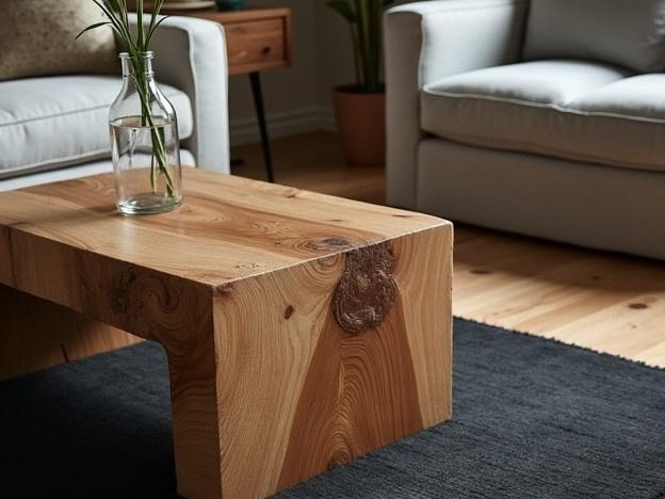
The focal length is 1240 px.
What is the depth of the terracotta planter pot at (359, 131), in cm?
461.7
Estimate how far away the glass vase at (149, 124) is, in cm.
231.1
